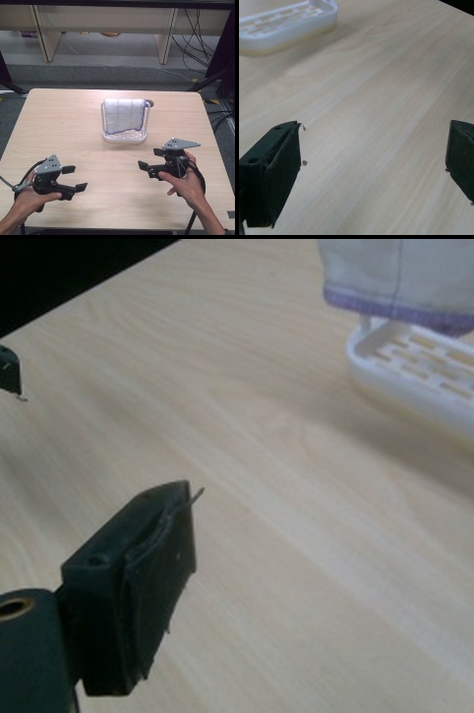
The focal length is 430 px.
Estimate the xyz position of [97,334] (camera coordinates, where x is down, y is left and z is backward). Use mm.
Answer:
(-138, 133, -444)

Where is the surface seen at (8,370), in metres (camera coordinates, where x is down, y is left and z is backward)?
(-0.057, 0.122, -0.254)

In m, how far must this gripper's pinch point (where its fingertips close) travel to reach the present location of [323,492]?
0.14

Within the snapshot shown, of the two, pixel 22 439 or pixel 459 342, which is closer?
pixel 459 342

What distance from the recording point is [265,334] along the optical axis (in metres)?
0.36

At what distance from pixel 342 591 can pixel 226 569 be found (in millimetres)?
64

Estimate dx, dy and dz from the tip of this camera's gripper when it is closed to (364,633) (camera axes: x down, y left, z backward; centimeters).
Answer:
(6.3, -3.1, -7.8)

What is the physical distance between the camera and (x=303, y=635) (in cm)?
19.7

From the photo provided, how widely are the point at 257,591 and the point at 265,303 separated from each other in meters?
0.28

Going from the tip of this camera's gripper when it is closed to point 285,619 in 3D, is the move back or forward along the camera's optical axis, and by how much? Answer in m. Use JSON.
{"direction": "forward", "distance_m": 0.095}

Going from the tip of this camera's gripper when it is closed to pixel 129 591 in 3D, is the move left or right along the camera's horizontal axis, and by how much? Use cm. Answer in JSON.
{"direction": "left", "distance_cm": 4.3}

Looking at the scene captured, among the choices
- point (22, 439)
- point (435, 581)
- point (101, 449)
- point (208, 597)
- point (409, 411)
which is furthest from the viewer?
point (22, 439)

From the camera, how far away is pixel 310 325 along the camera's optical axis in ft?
1.16

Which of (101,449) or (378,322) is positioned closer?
(378,322)

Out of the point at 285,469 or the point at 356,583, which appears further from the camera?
the point at 285,469

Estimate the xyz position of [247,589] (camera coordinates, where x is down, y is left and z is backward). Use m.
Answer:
(0.058, -0.006, -0.221)

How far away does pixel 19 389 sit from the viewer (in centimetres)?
26.4

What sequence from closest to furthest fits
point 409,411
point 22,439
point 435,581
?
point 435,581
point 409,411
point 22,439

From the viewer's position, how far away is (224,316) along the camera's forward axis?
1.310ft

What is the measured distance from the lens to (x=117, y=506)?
0.29 m

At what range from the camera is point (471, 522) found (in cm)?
20.2

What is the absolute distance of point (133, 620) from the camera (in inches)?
2.78

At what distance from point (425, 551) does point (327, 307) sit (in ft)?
0.81

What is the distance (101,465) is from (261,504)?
0.422 feet

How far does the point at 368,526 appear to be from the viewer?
8.66 inches

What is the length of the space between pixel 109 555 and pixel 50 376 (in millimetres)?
389

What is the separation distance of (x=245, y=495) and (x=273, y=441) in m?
0.04
